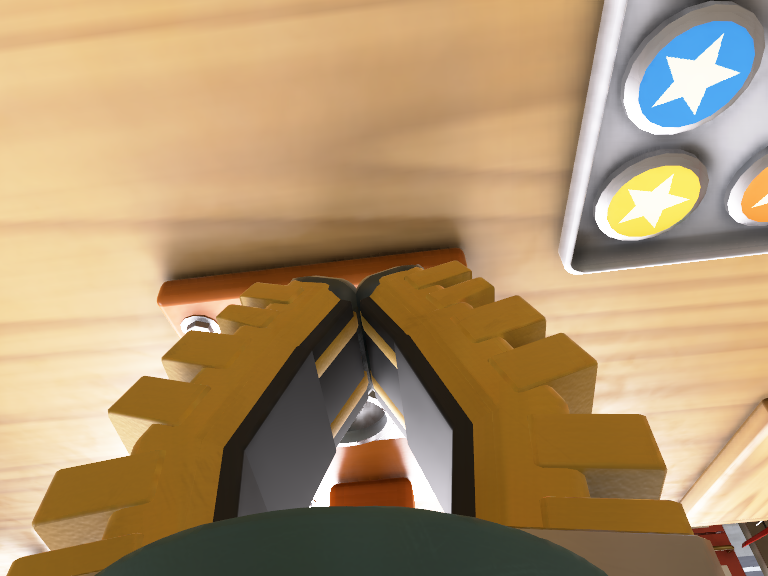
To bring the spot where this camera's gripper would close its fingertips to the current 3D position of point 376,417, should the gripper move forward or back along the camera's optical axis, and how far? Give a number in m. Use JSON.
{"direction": "forward", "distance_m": 0.168}

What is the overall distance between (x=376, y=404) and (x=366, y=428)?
0.123ft

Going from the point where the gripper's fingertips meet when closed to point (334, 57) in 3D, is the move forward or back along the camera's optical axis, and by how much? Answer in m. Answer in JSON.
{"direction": "forward", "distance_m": 0.052}

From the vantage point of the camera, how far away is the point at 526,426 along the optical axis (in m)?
0.072

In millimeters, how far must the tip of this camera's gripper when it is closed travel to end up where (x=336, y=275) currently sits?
112

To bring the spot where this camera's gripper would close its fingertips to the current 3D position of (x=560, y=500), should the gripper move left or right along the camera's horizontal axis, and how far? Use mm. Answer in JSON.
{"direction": "right", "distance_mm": 25}

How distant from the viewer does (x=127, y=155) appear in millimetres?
191

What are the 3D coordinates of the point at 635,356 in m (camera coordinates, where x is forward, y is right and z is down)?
(0.304, 0.148, 0.040)

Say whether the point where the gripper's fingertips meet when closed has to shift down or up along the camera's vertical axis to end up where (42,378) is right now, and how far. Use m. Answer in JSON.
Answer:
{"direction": "down", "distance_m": 0.036}

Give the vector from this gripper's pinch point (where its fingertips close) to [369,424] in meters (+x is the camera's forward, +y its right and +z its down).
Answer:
(0.173, -0.004, 0.062)

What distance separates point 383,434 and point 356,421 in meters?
0.017

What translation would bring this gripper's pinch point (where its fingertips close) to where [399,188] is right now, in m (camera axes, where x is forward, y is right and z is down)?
(0.091, 0.011, -0.055)

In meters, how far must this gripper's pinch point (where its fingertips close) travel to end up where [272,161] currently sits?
0.107

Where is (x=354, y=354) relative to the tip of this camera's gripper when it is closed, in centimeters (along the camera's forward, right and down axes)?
(-0.3, -0.2, 0.0)

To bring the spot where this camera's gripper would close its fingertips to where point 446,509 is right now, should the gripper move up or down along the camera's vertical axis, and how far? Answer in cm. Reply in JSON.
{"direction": "down", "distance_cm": 2.6}

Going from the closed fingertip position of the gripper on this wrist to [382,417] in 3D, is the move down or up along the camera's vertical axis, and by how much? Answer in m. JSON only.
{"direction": "down", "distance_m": 0.057}

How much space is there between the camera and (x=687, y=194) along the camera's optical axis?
20.6cm

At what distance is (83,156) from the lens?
191 millimetres

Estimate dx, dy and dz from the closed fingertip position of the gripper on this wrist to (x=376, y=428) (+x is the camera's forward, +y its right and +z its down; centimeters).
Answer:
(16.9, 0.0, 6.4)
